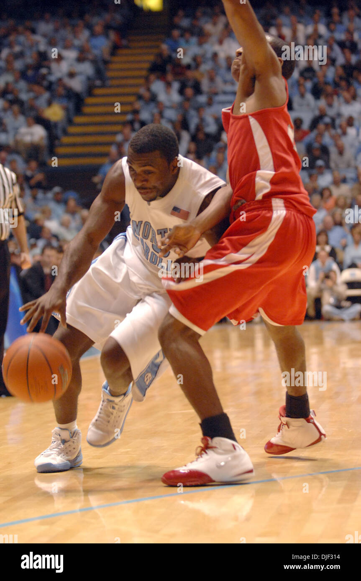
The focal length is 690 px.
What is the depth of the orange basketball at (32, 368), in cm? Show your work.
Edges: (36, 333), (36, 403)
Physical size ≈ 29.7 cm
Size in the image = 403 - 333 = 70 px
Depth = focal length * physical size / size in the image = 690 * 29.7 / 70 = 292.8 cm
